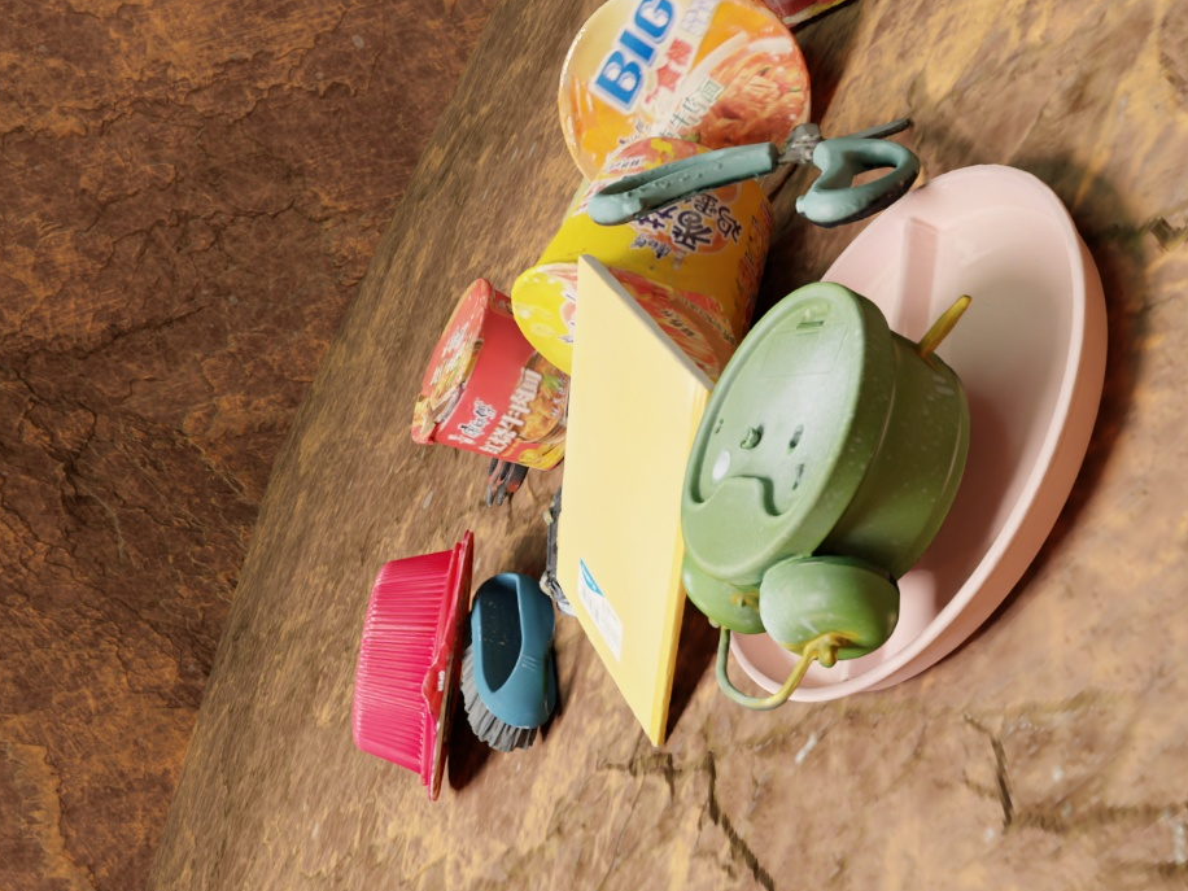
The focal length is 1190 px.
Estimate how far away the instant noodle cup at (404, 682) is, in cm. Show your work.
Edge pixels: (471, 532), (431, 799)
True size across the view ≈ 19.4 cm
Size in the image = √((471 - 431)² + (799 - 532)²) = 270 px
Depth = focal length × true size / size in the image = 1190 × 19.4 / 270 = 85.5 cm
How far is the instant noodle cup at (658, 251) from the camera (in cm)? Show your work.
Edge pixels: (515, 279), (761, 279)
True size across the view ≈ 14.1 cm
Size in the image = 761 - 515 = 246 px
Depth = focal length × true size / size in the image = 1190 × 14.1 / 246 = 68.2 cm
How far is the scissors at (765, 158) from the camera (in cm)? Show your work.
Edge pixels: (589, 195), (914, 181)
True size across the view ≈ 15.6 cm
Size in the image = √((914 - 589)² + (195 - 181)²) = 325 px
Depth = focal length × true size / size in the image = 1190 × 15.6 / 325 = 57.1 cm
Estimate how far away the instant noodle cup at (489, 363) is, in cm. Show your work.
Edge pixels: (488, 280), (452, 447)
True size across the view ≈ 13.5 cm
Size in the image = √((488 - 452)² + (447 - 280)²) = 171 px
Depth = focal length × true size / size in the image = 1190 × 13.5 / 171 = 93.9 cm
